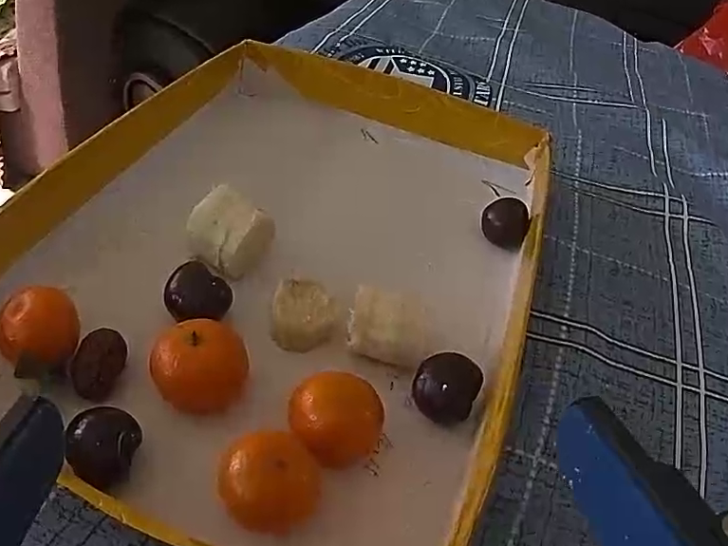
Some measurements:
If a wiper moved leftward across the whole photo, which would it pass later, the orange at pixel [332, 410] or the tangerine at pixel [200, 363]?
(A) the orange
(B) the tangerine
(B)
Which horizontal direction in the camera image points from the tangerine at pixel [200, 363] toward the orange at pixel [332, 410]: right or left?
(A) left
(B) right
(B)
